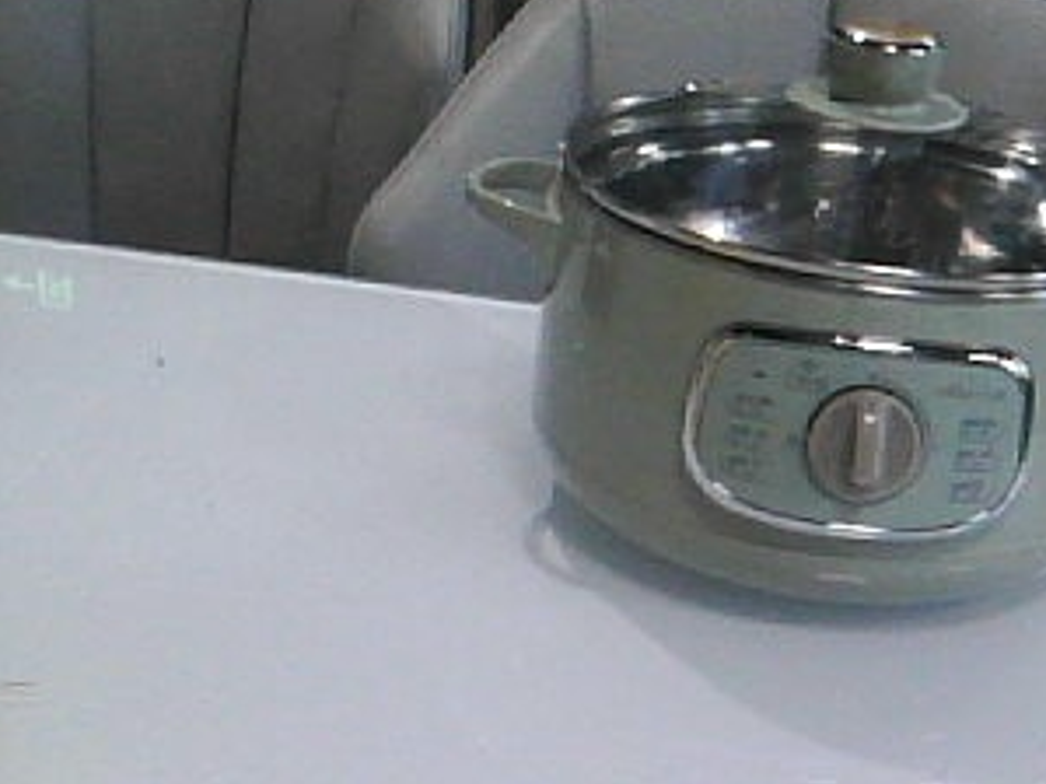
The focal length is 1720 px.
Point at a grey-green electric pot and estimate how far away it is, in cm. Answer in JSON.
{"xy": [844, 344], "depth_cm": 57.6}
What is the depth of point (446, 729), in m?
0.562
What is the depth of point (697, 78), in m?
1.020
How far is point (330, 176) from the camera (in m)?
1.476
